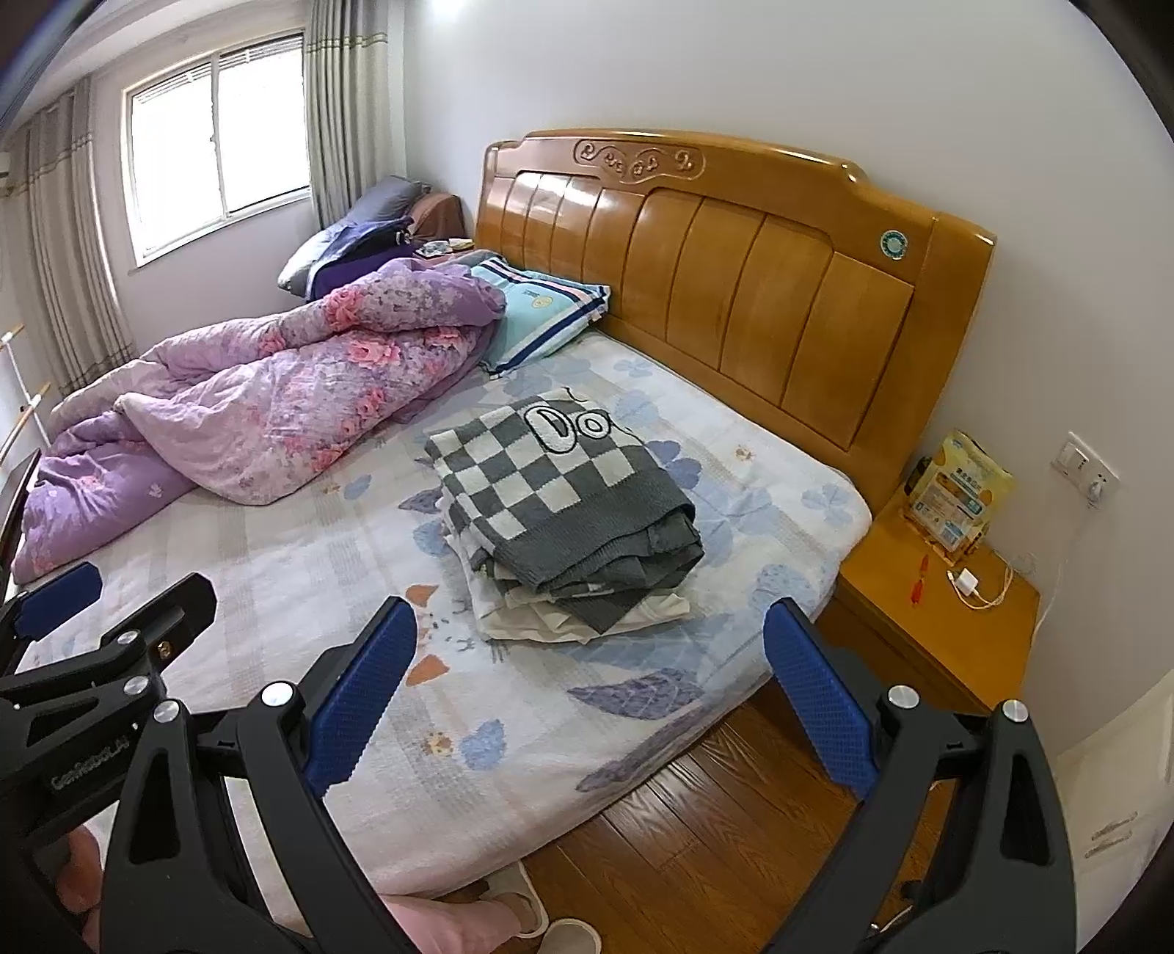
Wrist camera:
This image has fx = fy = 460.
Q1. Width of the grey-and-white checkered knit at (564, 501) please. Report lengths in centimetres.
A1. 27.5 cm.

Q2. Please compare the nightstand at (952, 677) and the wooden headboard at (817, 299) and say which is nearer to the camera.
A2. The nightstand.

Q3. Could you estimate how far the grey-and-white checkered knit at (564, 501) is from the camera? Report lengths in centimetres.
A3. 57.9 cm.

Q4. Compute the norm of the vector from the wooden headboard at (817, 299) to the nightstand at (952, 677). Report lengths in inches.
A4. 27.9 in.

